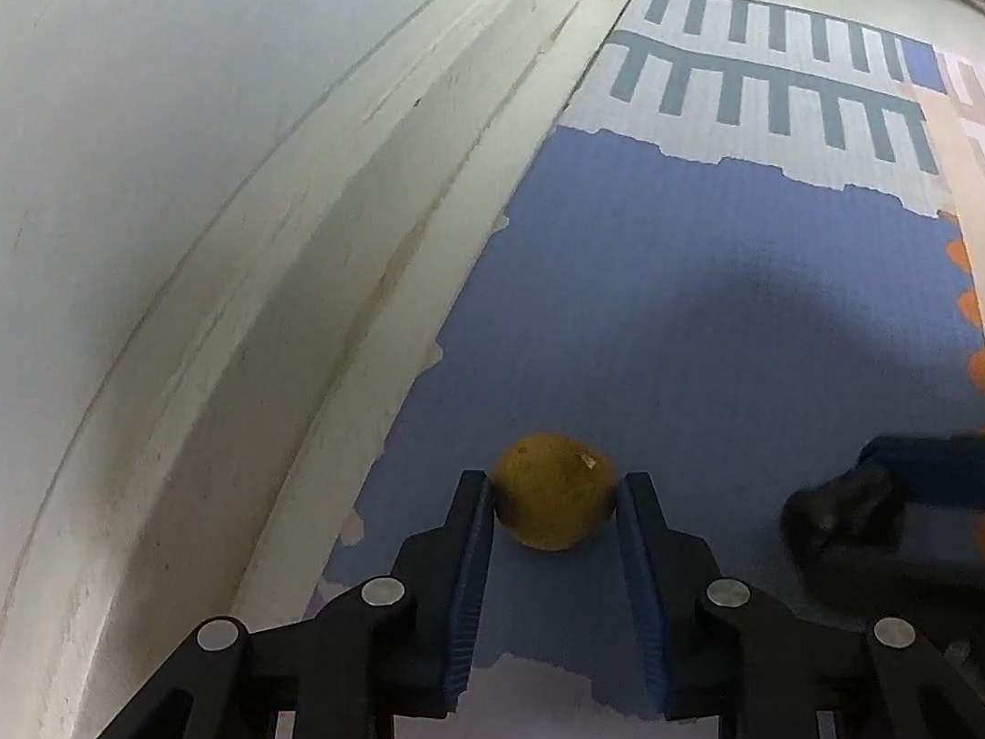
Input: From the viewpoint of someone standing in front of the camera but facing away from the lens, on which side, left or right, does the dark fruit at pixel 837,513 sit relative to the small yellow-orange fruit at pixel 552,491?
Output: Right
Input: To move the dark fruit at pixel 837,513 closer to the middle of the picture, which way would it have to go, left or right?
Output: Left
